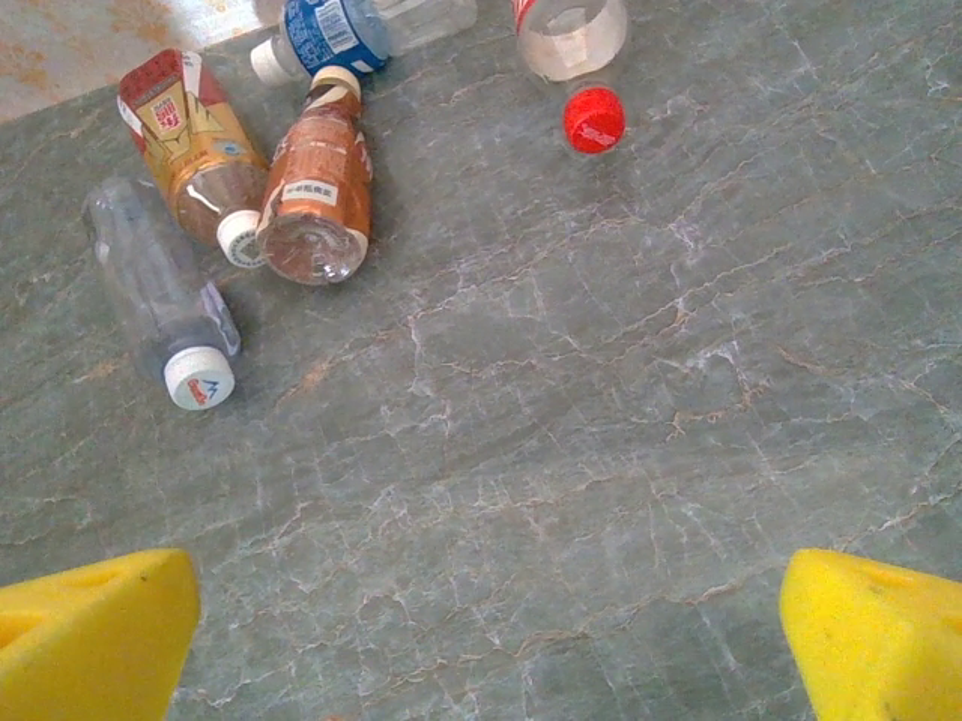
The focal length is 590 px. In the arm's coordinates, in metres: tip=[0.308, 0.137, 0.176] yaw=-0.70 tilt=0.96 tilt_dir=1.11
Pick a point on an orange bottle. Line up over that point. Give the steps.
Orange bottle: pixel (313, 191)
Spot straight below the gripper: (622, 620)
Gap right in the image: about -0.125 m
Gap up in the image: about 0.198 m
Image right, in the arm's axes = (cos(yaw), sin(yaw)) = (cos(-0.70), sin(-0.70)) = (0.765, -0.644)
Image up, in the arm's axes = (-sin(yaw), cos(yaw)) = (0.644, 0.765)
Move = gap right * image right + gap up * image up = -0.125 * (0.765, -0.644) + 0.198 * (0.644, 0.765) = (0.032, 0.232) m
Target = tip + move = (0.308, 0.137) + (0.032, 0.232) = (0.340, 0.369) m
Distance to move = sqrt(0.032^2 + 0.232^2) = 0.234 m
Lined up already (within 0.02 m)? 0.234 >= 0.02, so no
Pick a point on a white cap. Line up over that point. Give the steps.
White cap: pixel (199, 379)
Spot straight below the gripper: (622, 620)
Gap right in the image: about -0.198 m
Gap up in the image: about 0.116 m
Image right, in the arm's axes = (cos(yaw), sin(yaw)) = (cos(-0.70), sin(-0.70)) = (0.765, -0.644)
Image up, in the arm's axes = (-sin(yaw), cos(yaw)) = (0.644, 0.765)
Move = gap right * image right + gap up * image up = -0.198 * (0.765, -0.644) + 0.116 * (0.644, 0.765) = (-0.077, 0.216) m
Target = tip + move = (0.308, 0.137) + (-0.077, 0.216) = (0.231, 0.353) m
Distance to move = sqrt((-0.077)^2 + 0.216^2) = 0.229 m
Lined up already (within 0.02 m)? 0.229 >= 0.02, so no
